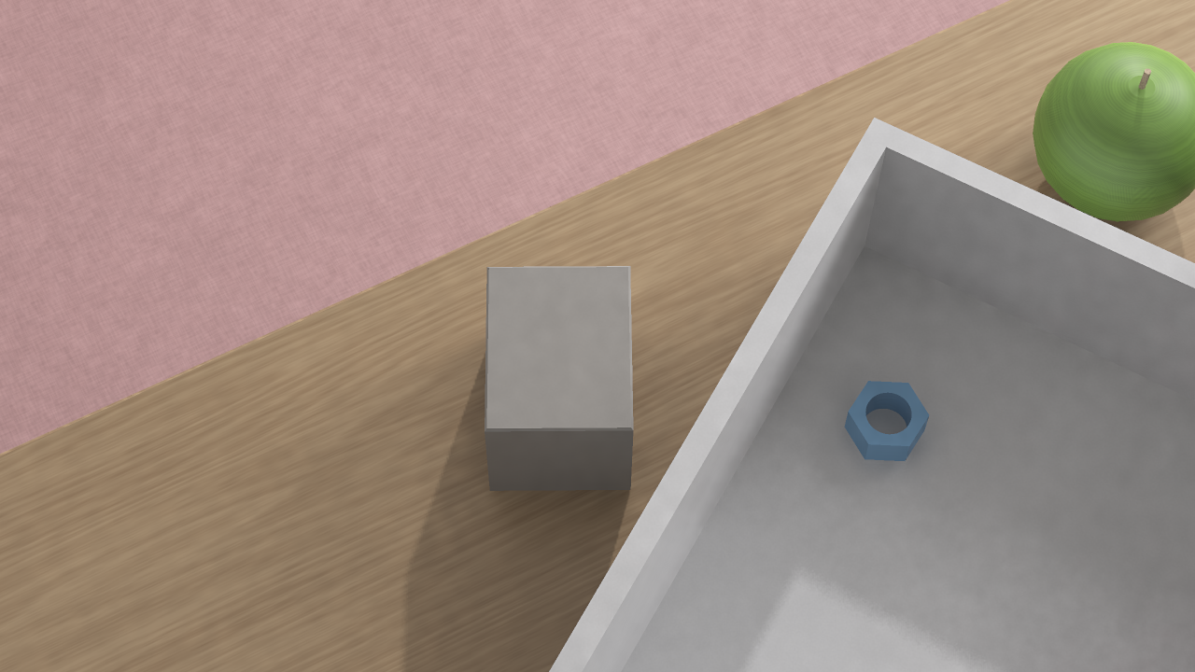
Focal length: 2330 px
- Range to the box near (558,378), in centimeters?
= 81.3
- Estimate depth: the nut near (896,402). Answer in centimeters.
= 85.7
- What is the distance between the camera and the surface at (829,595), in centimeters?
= 83.0
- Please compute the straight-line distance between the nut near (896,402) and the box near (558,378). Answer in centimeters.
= 13.2
